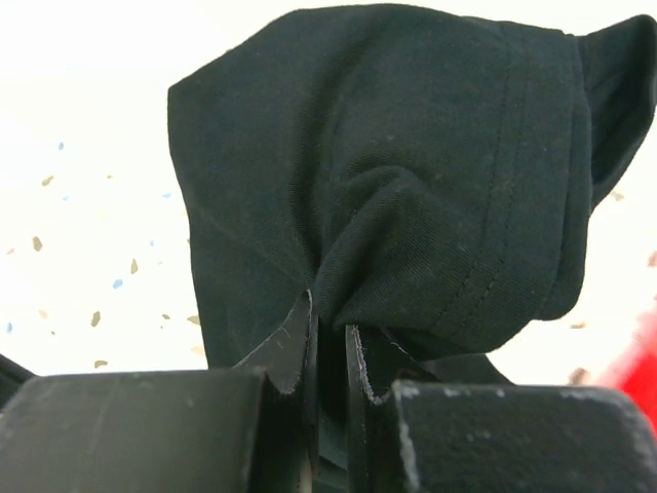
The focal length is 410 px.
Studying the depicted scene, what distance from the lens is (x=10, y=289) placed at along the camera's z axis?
0.418 m

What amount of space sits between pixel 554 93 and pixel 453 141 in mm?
38

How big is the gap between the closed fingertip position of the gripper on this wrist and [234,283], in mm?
51

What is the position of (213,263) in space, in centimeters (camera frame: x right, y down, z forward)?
(-5.5, 0.5, 17.9)

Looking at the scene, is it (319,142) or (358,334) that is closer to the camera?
(358,334)

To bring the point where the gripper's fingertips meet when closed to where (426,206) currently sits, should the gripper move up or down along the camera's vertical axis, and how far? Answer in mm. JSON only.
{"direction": "up", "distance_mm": 31}

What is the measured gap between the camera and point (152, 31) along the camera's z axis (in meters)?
0.371

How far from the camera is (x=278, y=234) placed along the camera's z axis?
0.142 metres

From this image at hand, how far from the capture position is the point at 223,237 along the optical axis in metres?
0.172

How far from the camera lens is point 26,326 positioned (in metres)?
0.420

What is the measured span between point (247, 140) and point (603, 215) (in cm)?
31.9

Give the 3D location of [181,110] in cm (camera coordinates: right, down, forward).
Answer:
(-6.4, -5.9, 16.6)

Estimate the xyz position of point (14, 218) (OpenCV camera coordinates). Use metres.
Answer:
(-0.330, -0.036, 0.409)

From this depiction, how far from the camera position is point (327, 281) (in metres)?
0.112

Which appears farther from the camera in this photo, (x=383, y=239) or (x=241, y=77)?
(x=241, y=77)

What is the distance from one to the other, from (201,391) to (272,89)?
0.449 feet

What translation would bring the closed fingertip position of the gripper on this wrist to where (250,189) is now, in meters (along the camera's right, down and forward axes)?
(-0.031, -0.042, 0.002)

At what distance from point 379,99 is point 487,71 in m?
0.036

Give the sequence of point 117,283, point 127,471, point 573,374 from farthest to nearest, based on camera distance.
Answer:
point 117,283 > point 573,374 > point 127,471

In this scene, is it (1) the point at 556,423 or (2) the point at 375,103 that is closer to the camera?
(1) the point at 556,423

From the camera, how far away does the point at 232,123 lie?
0.517 feet

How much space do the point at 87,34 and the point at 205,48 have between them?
119mm

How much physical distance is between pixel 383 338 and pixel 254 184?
0.082 meters

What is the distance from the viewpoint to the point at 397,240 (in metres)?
0.113

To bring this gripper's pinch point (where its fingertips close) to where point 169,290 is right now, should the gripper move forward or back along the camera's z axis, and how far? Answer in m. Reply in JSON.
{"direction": "forward", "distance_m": 0.246}

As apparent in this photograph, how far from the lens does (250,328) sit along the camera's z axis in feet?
0.590

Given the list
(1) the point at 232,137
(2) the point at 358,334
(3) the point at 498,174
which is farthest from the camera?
(1) the point at 232,137
